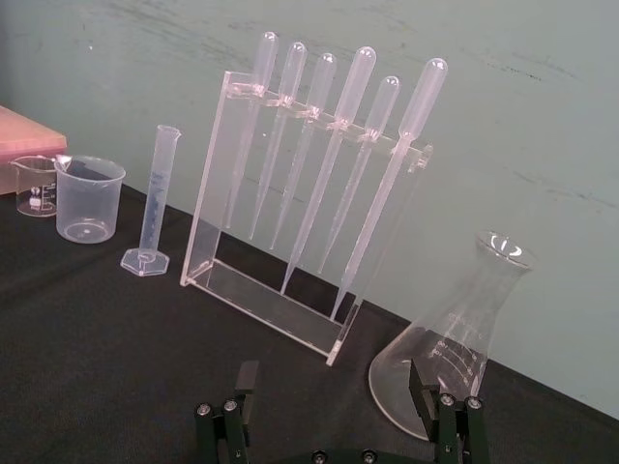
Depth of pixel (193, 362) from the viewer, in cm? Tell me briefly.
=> From where the picture was taken, pixel (193, 362) is about 27.7 cm away.
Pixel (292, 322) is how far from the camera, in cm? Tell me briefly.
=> Pixel (292, 322) lies at roughly 34.6 cm from the camera.
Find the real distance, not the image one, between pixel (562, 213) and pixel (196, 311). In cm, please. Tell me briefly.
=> Straight-line distance, pixel (562, 213) to pixel (196, 311): 51.8 cm.
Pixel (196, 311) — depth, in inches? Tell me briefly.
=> From where the picture was taken, pixel (196, 311) is about 12.7 in away.
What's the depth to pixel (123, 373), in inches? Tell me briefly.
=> Along the camera's viewing axis, pixel (123, 373) is 9.9 in out.
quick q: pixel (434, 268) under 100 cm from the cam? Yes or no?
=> Yes.
